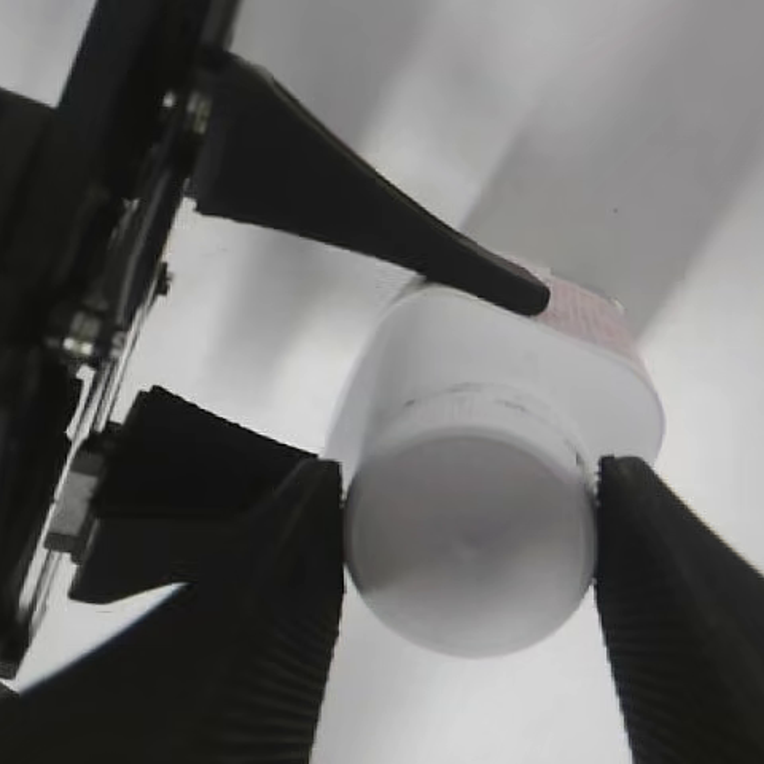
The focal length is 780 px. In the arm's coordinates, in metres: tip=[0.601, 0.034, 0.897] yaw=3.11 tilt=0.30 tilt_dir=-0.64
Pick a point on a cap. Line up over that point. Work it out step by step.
Cap: pixel (467, 540)
Spot straight below the gripper: (473, 517)
Offset right in the picture ≈ -0.001 m
Offset up in the picture ≈ -0.002 m
Picture right, in the arm's axes = (cos(yaw), sin(yaw)) = (cos(3.11), sin(3.11)) = (-1.000, 0.032)
Picture up, in the arm's axes = (-sin(yaw), cos(yaw)) = (-0.032, -1.000)
Move = offset right * picture right + offset up * picture up = -0.001 * (-1.000, 0.032) + (-0.002) * (-0.032, -1.000) = (0.001, 0.002) m
Goal = tip + move = (0.601, 0.034) + (0.001, 0.002) = (0.602, 0.036) m
Length of the move = sqrt(0.001^2 + 0.002^2) = 0.002 m
Lined up before the move (within 0.02 m)? 0.002 < 0.02, so yes
